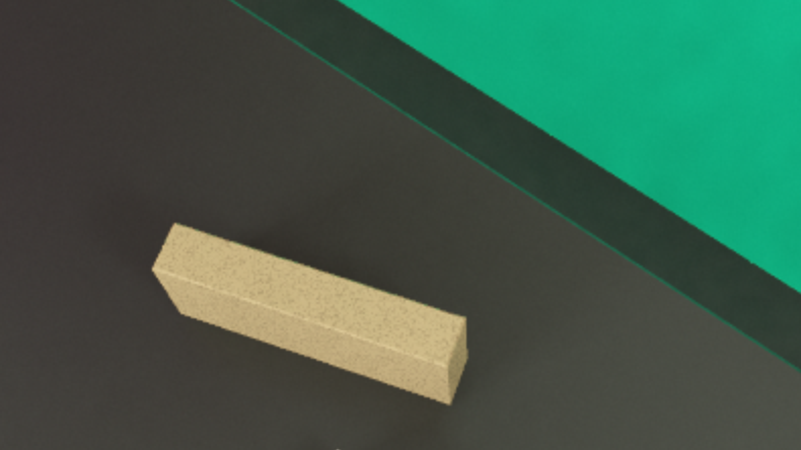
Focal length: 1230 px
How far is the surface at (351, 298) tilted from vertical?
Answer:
90 degrees
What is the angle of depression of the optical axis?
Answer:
66 degrees
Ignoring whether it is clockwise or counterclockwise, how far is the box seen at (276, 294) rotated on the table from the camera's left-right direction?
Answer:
20 degrees
